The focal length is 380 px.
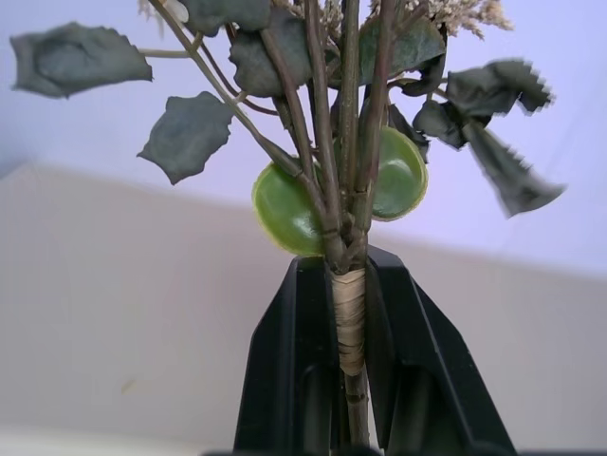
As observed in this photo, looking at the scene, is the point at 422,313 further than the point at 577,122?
No

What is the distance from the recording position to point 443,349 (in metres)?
0.06

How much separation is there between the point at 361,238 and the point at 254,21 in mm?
53

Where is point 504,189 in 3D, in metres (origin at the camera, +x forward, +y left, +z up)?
(0.097, -0.052, 0.010)

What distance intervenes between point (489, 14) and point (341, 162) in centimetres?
5.7

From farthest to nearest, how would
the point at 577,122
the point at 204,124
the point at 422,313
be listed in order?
the point at 577,122 → the point at 204,124 → the point at 422,313

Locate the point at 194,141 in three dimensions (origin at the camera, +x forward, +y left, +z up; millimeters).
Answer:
(91, 27, 22)

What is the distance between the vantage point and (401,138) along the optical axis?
3.70 inches

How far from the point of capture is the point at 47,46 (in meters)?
0.08

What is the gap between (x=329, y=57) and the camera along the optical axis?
8.4 centimetres

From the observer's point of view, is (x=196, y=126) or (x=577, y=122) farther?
(x=577, y=122)

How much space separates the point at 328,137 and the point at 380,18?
2.9 centimetres

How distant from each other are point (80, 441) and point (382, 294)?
28.5cm

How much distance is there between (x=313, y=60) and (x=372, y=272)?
4.8 centimetres

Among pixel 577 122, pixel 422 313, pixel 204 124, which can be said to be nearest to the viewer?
pixel 422 313

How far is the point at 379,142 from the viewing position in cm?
8.7

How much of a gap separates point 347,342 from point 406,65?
0.07m

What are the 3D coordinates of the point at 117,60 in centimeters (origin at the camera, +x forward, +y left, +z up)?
(8.2, 4.1, 3.8)

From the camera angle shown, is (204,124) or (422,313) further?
(204,124)

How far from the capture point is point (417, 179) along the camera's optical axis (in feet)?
0.31

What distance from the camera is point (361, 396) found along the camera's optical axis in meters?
0.09

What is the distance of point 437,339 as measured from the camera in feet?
0.21

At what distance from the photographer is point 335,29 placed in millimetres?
85
